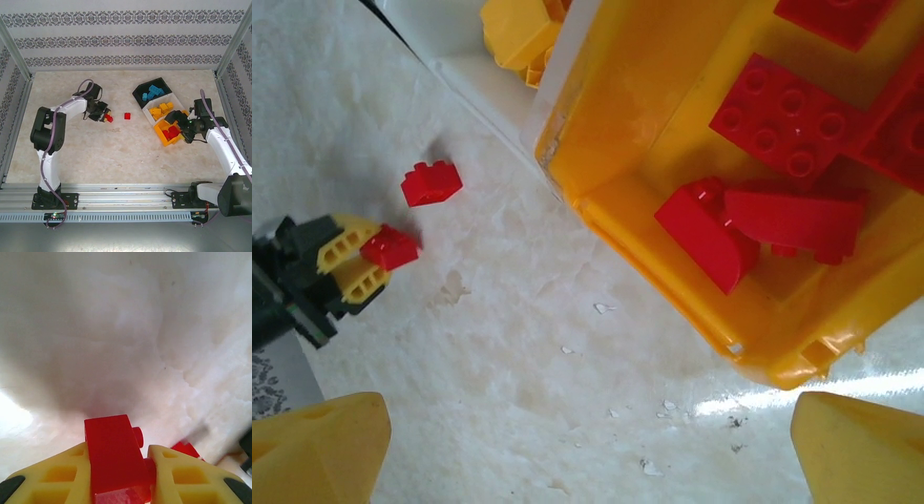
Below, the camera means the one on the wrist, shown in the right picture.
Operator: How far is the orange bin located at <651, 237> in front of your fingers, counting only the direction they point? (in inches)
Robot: 4.2in
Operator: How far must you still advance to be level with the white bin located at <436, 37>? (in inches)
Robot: 7.1in
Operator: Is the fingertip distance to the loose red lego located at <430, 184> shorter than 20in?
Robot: yes
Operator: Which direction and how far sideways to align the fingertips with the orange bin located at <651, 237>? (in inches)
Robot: 1.1in to the right
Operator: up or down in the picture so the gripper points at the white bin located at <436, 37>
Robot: up
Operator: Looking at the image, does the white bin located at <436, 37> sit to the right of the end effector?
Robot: no
